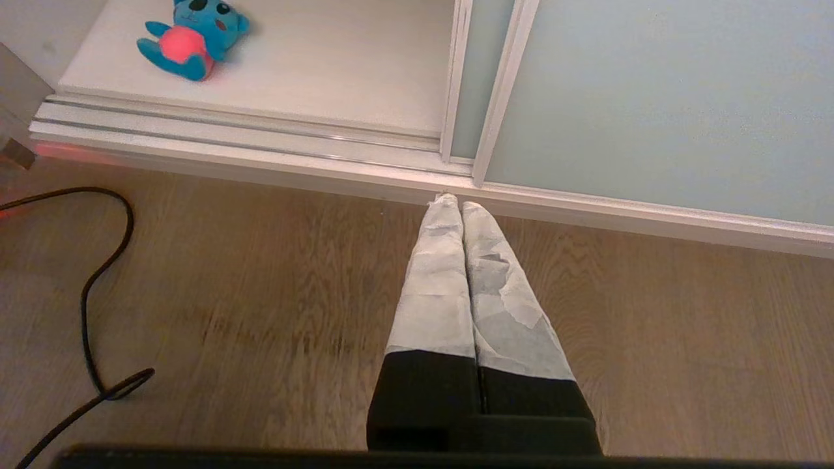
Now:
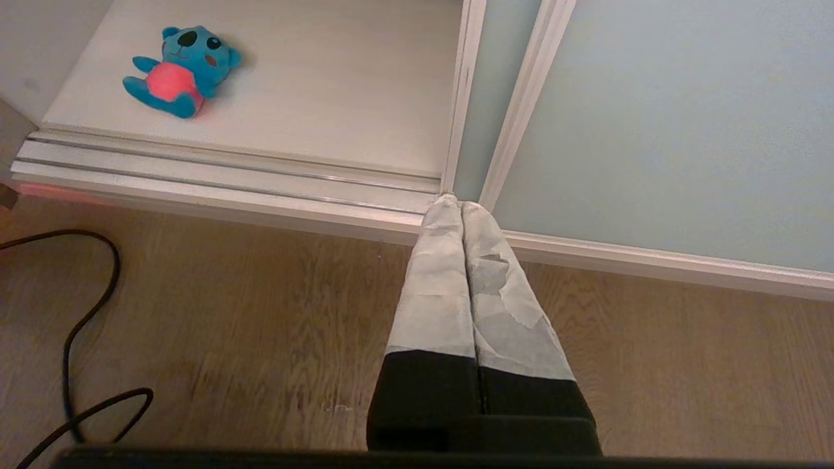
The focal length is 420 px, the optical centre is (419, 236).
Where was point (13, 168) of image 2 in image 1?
[31, 128]
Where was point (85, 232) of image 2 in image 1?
[99, 190]
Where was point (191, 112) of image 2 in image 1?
[202, 74]
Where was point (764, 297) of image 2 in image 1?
[750, 253]
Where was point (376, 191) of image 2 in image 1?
[379, 149]
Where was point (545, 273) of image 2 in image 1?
[541, 229]
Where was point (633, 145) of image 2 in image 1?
[620, 84]
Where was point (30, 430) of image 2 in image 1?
[51, 371]
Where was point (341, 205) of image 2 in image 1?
[345, 162]
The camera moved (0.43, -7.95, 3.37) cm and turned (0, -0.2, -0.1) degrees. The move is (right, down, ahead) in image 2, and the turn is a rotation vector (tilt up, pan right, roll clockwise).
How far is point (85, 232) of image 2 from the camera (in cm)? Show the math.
Same point in image 1: (99, 190)
Lens distortion: small
Corrected for the turn = (99, 190) rotated by (0, 0.2, 0.1) degrees = (101, 190)
Parallax in y = 190 − 232 = -42 px
Pixels from centre = 190 − 236 = -46 px
Depth = (focal length × move down − pixels from centre × move ahead) ÷ parallax = (420 × (-7.95) − (-46) × 3.37) ÷ (-42) = (-3339 − (-155.02)) ÷ (-42) = -3183.98 ÷ (-42) = 75.8 cm
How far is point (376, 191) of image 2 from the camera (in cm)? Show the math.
Same point in image 1: (379, 149)
Lens distortion: small
Corrected for the turn = (379, 149) rotated by (0, 0.2, 0.1) degrees = (381, 149)
Parallax in y = 149 − 191 = -42 px
Pixels from centre = 149 − 236 = -87 px
Depth = (focal length × move down − pixels from centre × move ahead) ÷ parallax = (420 × (-7.95) − (-87) × 3.37) ÷ (-42) = (-3339 − (-293.19)) ÷ (-42) = -3045.81 ÷ (-42) = 72.5 cm
